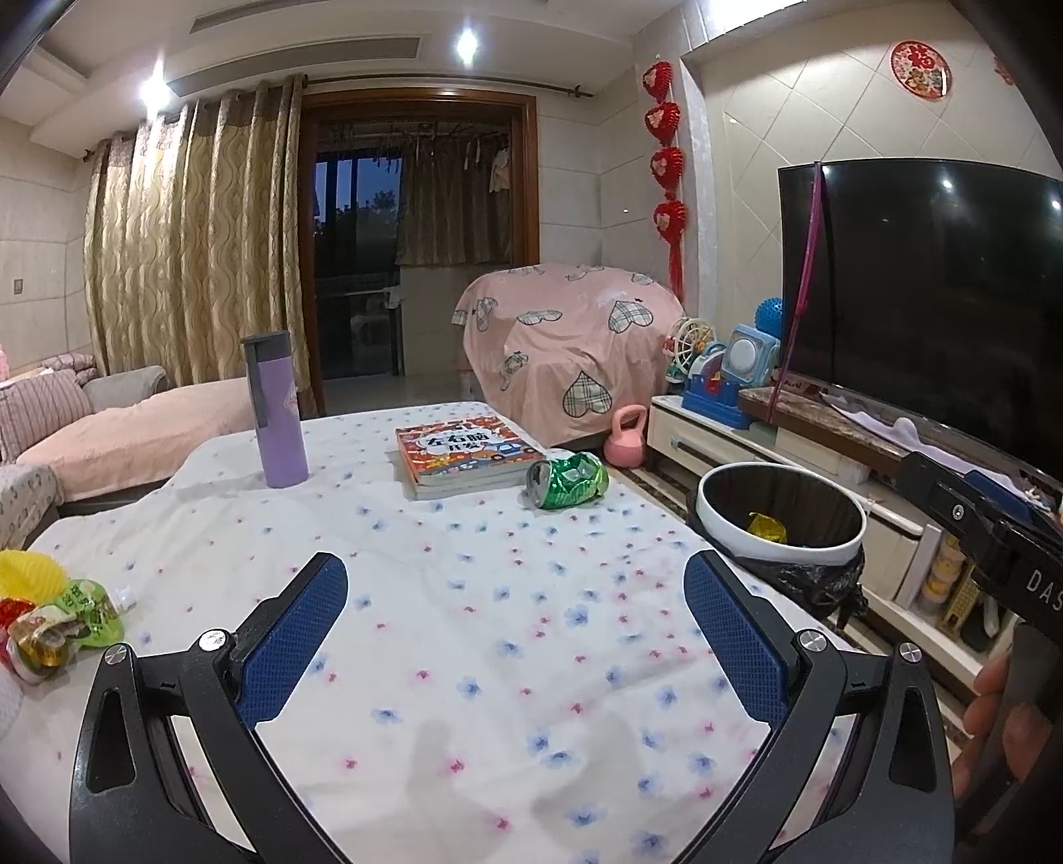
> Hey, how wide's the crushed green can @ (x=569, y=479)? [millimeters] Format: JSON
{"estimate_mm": 96}
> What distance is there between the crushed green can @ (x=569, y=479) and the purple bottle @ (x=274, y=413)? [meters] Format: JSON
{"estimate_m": 0.361}
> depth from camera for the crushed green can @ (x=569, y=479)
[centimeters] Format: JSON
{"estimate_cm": 44.9}
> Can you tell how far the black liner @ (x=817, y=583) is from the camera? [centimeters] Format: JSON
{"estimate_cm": 26.3}
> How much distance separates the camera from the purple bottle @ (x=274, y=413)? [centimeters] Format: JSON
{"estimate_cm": 44.1}
